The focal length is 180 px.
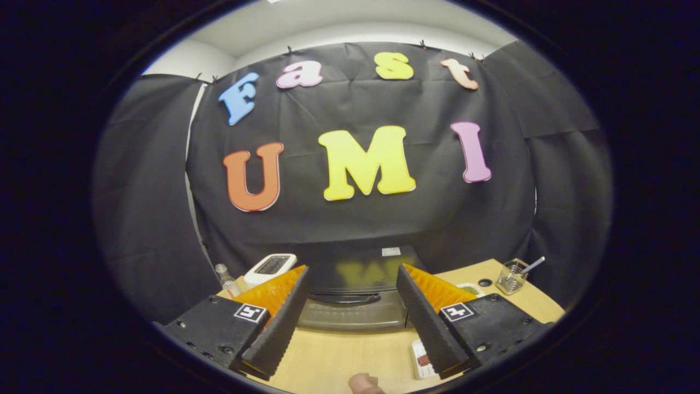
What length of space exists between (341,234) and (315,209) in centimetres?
14.1

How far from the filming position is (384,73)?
607 millimetres

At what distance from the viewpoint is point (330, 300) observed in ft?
0.882

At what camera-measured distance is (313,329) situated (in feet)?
1.007

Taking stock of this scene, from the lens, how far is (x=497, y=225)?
610mm

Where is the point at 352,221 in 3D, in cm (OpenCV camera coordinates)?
(-0.9, 9.0, 63.9)

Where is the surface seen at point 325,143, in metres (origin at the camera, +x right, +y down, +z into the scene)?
(-0.112, -0.249, 0.637)

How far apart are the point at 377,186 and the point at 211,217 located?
79.5 centimetres

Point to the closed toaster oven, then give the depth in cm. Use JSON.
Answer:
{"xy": [355, 293], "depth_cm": 27.5}

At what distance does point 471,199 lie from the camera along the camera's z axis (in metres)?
0.610

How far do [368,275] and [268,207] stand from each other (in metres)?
0.504

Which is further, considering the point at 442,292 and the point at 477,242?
the point at 477,242

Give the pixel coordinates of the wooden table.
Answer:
(339, 355)

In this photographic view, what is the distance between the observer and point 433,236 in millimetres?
628

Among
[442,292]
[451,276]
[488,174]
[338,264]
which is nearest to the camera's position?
[442,292]

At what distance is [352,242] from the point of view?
2.083 feet

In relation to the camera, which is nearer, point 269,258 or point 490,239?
point 269,258

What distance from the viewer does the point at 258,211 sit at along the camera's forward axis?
64.1 centimetres

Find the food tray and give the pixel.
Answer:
[422,358]

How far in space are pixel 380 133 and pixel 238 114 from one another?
0.704 metres
